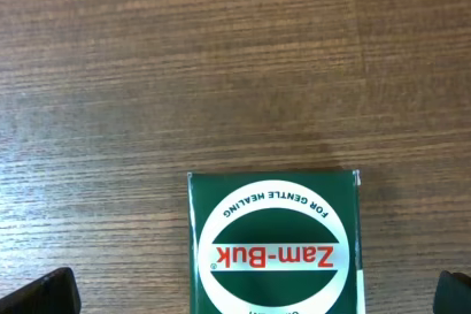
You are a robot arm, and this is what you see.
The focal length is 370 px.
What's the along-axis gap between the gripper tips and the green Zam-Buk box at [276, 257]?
Something like 1.7 inches.
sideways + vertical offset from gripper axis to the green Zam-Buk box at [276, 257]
Move the gripper 0.1 inches right and 1.0 inches down.
